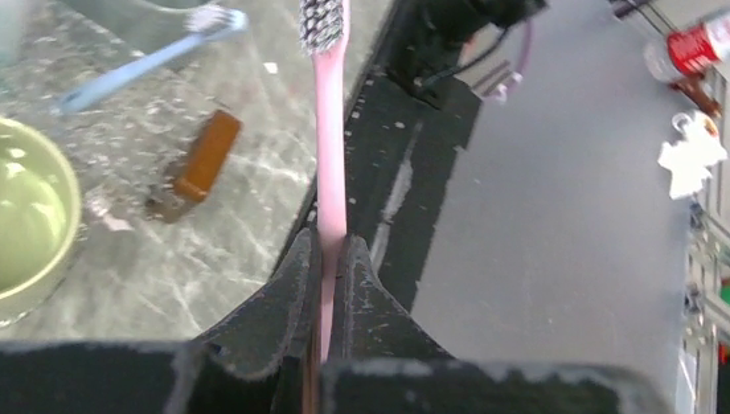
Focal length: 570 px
Prompt: Tell me by how much pixel (x=627, y=209) is farther from the camera than pixel (x=335, y=111). Measure in centimeters. Roughly is fine. Say it as you would aloud.
Response: Fifty-seven centimetres.

Prompt: Tell me the distance between the camera and pixel (x=676, y=382). Measure in centimeters. Roughly is fine. Say it as you would aloud.
Response: Sixty-eight centimetres.

Prompt: Camera-to-pixel (x=390, y=27) range (centimeters)? Roughly is fine. Say it as you would aloud.
Response: Fifty-five centimetres.

Prompt: How far is pixel (x=372, y=102) from where the picture was taken (centimeters)? Roughly is fine. Say it as you would aloud.
Response: Fifty-one centimetres.

Prompt: does pixel (x=442, y=189) exceed 20 centimetres in distance from the camera
Reply YES or NO.
Response: YES.

Prompt: How far does pixel (x=335, y=111) sit from pixel (x=676, y=382) (centimeters)? Roughly is fine. Say it as you would aloud.
Response: Seventy centimetres.

